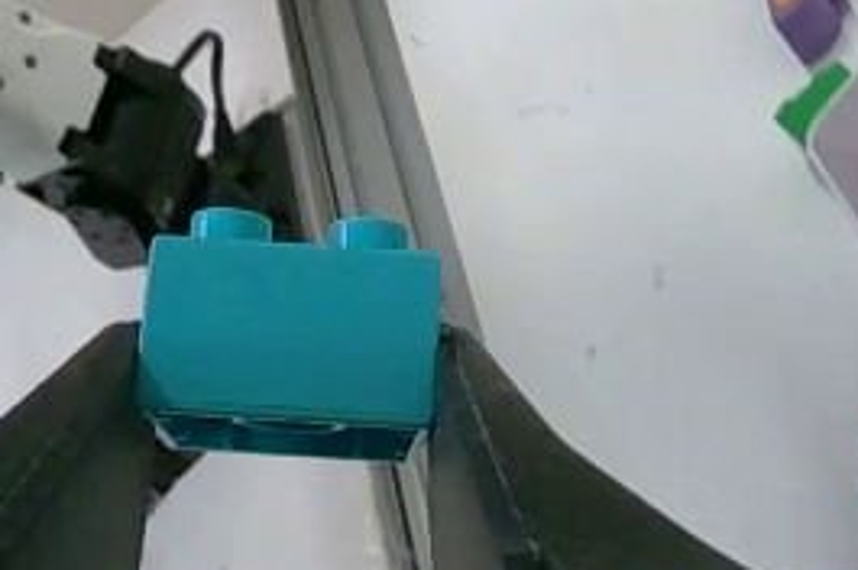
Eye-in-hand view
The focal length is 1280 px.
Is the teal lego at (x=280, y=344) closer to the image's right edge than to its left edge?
no
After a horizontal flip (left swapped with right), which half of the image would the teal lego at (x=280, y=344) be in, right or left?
right
